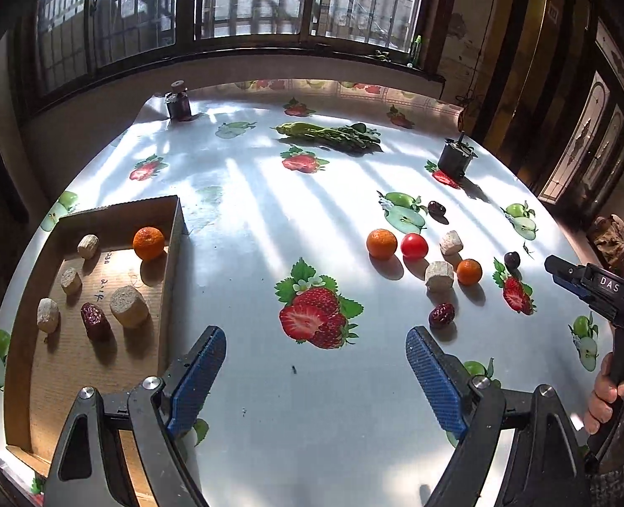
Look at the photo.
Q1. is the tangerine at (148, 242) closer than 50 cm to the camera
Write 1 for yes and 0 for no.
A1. 1

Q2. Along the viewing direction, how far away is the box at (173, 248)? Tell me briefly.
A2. 22.4 cm, roughly.

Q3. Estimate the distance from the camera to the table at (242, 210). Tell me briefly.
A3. Estimated at 29.9 cm.

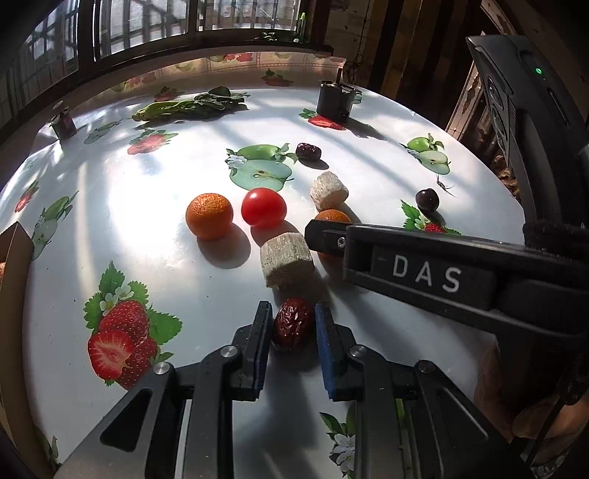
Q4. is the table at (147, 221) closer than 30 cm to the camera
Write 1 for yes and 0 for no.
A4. 1

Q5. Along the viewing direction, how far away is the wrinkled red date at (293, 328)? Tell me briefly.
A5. 11.0 cm, roughly.

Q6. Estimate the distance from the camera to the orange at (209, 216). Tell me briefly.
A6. Estimated at 13.9 cm.

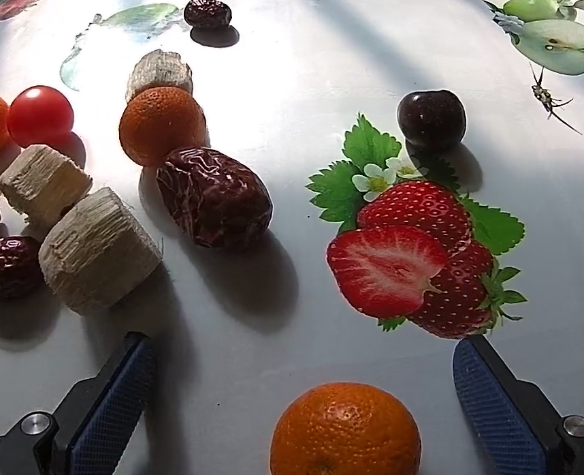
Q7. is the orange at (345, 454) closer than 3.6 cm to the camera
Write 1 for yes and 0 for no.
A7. 0

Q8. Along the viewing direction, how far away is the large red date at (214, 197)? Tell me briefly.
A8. 11.8 cm, roughly.

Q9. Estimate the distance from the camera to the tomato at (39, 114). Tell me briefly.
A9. Estimated at 14.6 cm.

